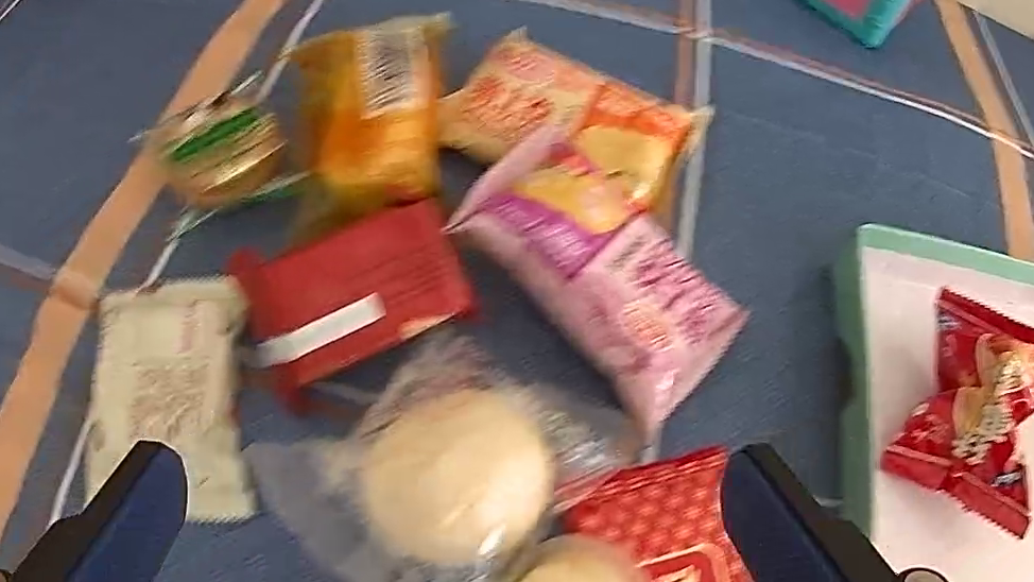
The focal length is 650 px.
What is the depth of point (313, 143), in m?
0.289
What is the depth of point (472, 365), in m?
0.235
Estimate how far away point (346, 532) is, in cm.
22.5
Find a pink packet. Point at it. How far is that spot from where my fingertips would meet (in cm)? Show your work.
Where the fingertips would meet: pixel (448, 434), depth ≈ 13.1 cm
Pink packet: pixel (567, 232), depth ≈ 23.3 cm
Ahead = object depth − fingertip depth = 23.3 − 13.1 = 10.2 cm
Right of the fingertips ≈ 4.3 cm
Down from the fingertips ≈ -4.6 cm
Straight-line distance = √(ahead² + right² + down²) = √(10.2² + 4.3² + (-4.6)²) = 12.0 cm
